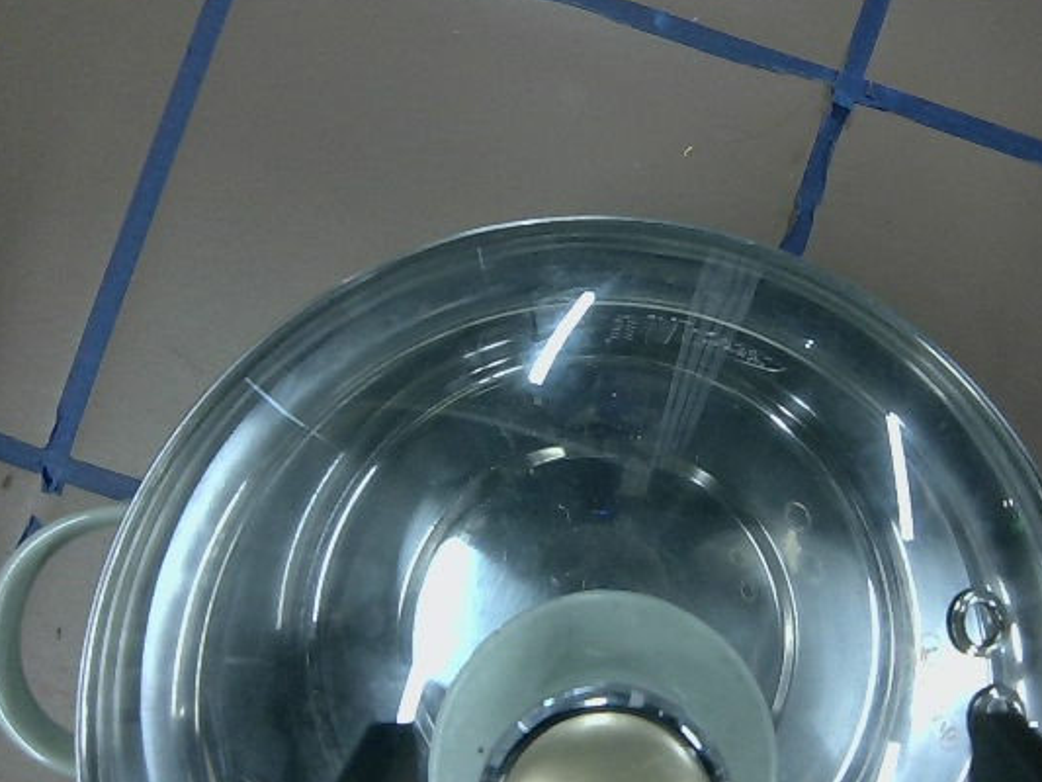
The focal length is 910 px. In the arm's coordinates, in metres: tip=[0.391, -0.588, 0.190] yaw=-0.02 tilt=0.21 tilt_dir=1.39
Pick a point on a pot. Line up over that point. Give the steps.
Pot: pixel (305, 589)
Spot straight below the gripper: (686, 735)
Offset right in the picture ≈ -0.098 m
Offset up in the picture ≈ 0.018 m
Picture right, in the arm's axes = (cos(yaw), sin(yaw)) = (cos(-0.02), sin(-0.02)) = (1.000, -0.020)
Picture up, in the arm's axes = (-sin(yaw), cos(yaw)) = (0.020, 1.000)
Move = offset right · picture right + offset up · picture up = -0.098 · (1.000, -0.020) + 0.018 · (0.020, 1.000) = (-0.098, 0.020) m
Goal = tip + move = (0.391, -0.588) + (-0.098, 0.020) = (0.293, -0.568) m
Length of the move = √((-0.098)² + 0.020²) = 0.100 m
Lined up already (within 0.02 m)? 0.100 ≥ 0.02, so no
